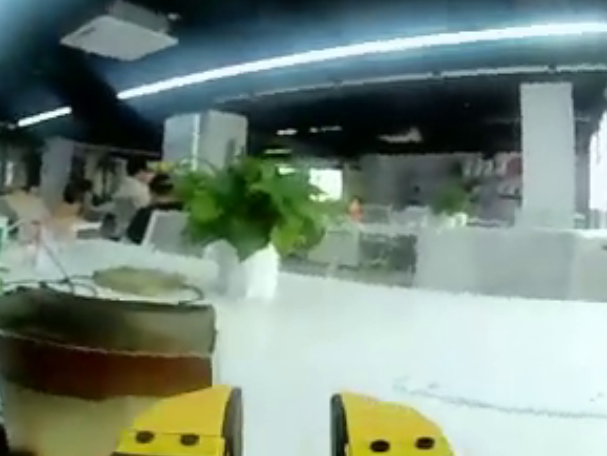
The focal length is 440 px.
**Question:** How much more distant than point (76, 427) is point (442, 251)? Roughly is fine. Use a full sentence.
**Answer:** The difference in camera distance, point (442, 251) minus point (76, 427), is 3 ft.

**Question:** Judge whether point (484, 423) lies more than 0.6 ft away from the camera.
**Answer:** yes

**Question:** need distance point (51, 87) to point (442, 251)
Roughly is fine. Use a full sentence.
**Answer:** Measured in 3D, the distance from point (51, 87) to point (442, 251) is 18 ft.

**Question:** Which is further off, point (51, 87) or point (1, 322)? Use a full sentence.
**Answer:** As for point (51, 87) and point (1, 322), the farther away is point (51, 87).

